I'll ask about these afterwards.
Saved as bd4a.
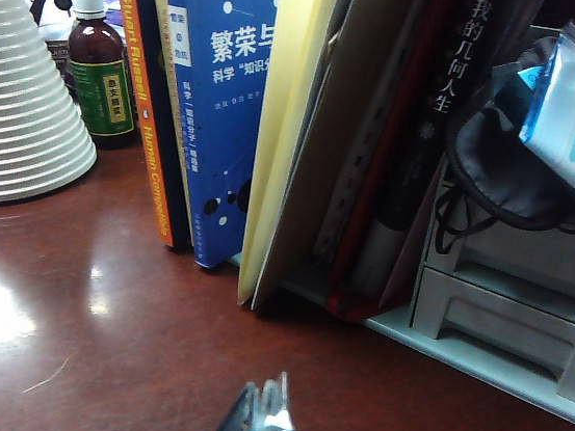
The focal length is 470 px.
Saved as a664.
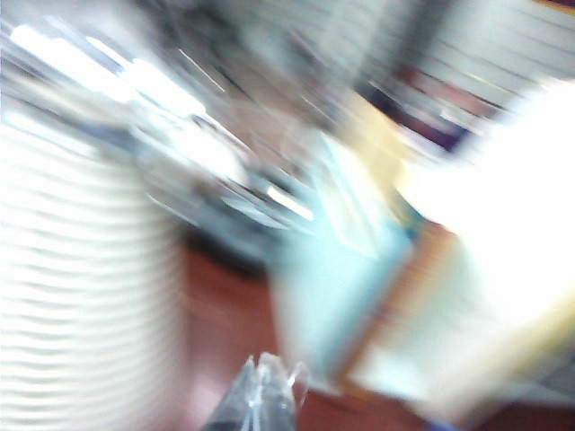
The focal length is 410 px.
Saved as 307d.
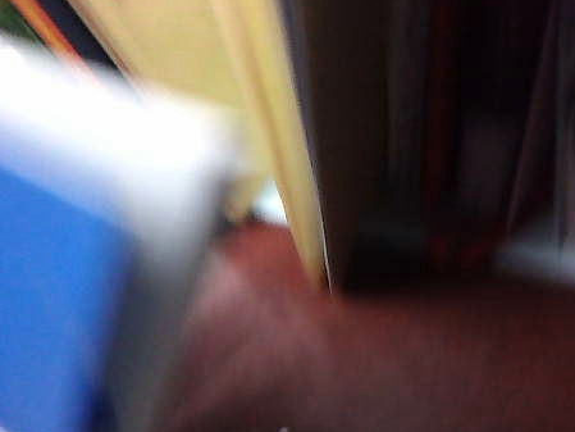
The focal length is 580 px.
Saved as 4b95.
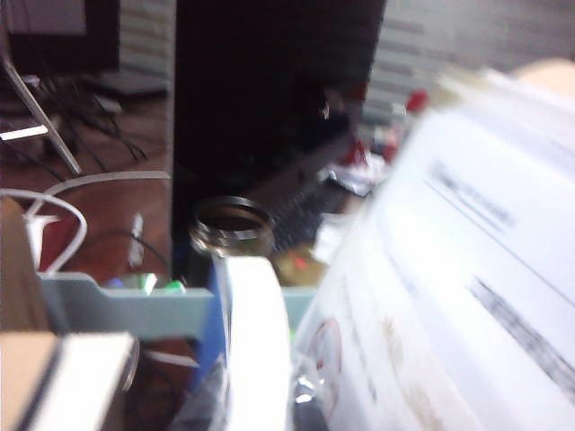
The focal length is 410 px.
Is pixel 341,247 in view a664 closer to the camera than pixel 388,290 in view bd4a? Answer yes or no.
no

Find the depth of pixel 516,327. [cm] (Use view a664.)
approximately 35.7 centimeters

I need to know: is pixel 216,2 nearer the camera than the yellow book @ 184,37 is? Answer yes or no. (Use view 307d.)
yes

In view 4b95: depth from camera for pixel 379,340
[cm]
approximately 15.0 centimeters

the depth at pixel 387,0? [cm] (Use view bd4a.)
approximately 23.2 centimeters

